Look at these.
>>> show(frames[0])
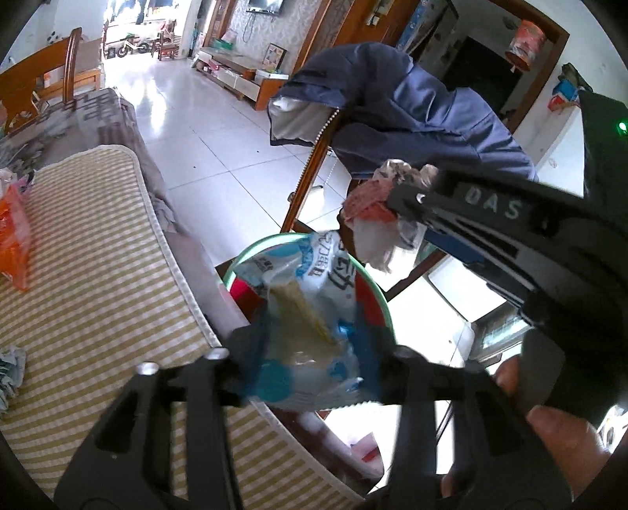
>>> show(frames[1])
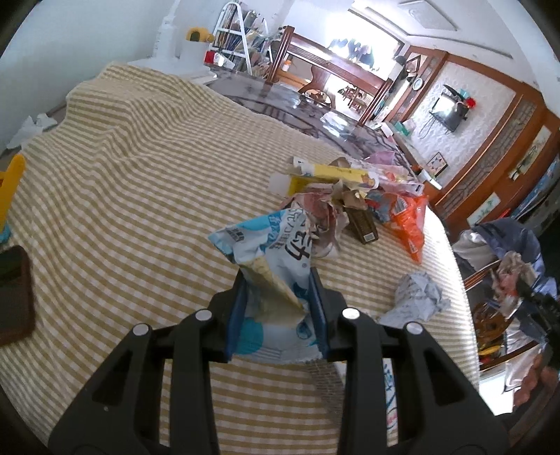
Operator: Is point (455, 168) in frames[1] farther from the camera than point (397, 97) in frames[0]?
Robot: yes
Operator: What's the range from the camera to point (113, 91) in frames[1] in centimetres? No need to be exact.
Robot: roughly 20 cm
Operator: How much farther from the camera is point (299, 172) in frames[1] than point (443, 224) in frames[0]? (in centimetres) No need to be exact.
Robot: 13 cm
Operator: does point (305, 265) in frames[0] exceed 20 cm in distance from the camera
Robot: no
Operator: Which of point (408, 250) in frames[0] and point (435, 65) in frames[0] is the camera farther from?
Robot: point (435, 65) in frames[0]
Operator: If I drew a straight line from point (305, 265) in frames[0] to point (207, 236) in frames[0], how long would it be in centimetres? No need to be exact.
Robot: roughly 113 cm
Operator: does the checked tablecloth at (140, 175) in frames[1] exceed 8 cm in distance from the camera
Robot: yes
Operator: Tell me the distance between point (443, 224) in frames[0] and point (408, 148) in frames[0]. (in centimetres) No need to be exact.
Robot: roughly 36 cm
